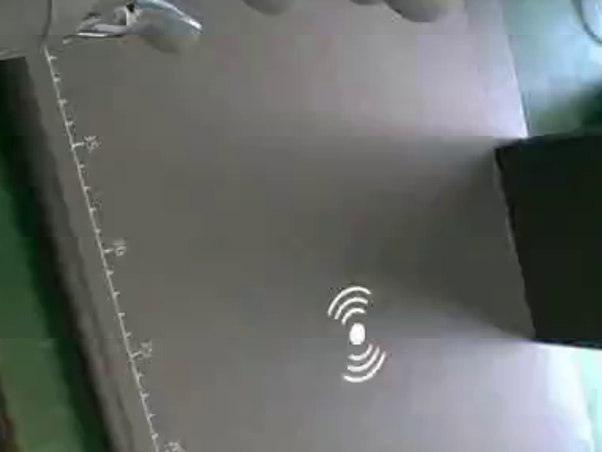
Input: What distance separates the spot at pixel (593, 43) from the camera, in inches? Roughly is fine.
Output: 24
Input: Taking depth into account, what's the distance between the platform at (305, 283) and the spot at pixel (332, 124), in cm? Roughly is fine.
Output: 9
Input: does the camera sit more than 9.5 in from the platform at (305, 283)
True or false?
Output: true
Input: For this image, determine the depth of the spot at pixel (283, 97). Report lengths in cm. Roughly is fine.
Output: 36
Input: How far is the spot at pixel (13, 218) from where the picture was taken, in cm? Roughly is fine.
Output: 30
